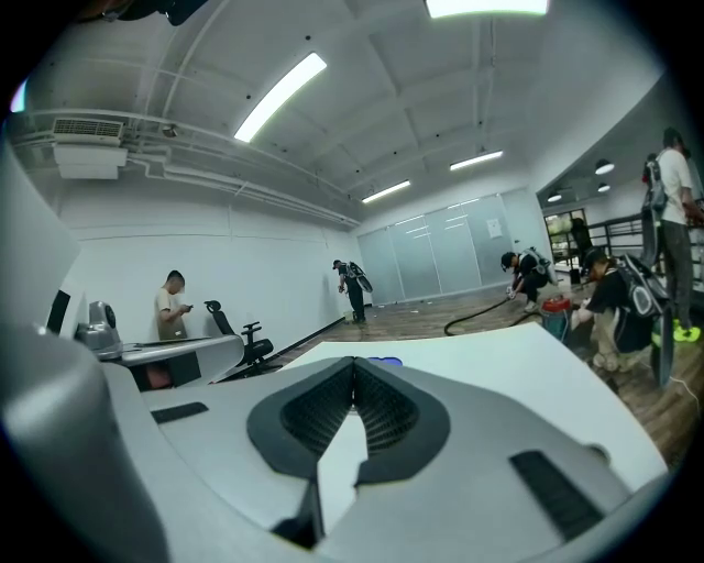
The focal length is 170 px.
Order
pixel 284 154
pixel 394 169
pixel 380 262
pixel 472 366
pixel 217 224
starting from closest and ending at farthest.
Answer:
pixel 472 366 → pixel 217 224 → pixel 284 154 → pixel 394 169 → pixel 380 262

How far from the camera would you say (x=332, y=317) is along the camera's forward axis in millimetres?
3821

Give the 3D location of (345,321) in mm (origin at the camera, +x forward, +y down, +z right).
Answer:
(3997, 1079, -185)

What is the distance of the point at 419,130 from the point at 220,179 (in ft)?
11.98

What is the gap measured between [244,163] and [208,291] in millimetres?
2001

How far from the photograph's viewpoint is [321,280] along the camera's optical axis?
3.78 meters

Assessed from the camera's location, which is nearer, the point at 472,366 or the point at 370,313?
the point at 472,366

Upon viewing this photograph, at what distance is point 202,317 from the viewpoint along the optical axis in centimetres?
169.5

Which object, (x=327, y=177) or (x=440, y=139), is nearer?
(x=440, y=139)

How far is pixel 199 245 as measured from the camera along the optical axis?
5.916 ft

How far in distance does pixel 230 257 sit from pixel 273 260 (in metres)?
0.77

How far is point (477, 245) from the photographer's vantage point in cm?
355.0

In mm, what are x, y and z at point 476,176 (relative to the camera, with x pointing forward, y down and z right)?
(3319, -2635, 3201)

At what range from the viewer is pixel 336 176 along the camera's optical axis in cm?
379.6

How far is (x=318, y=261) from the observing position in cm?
381.9

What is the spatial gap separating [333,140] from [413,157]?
5.874 ft

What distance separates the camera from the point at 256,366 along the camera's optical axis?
1.80m
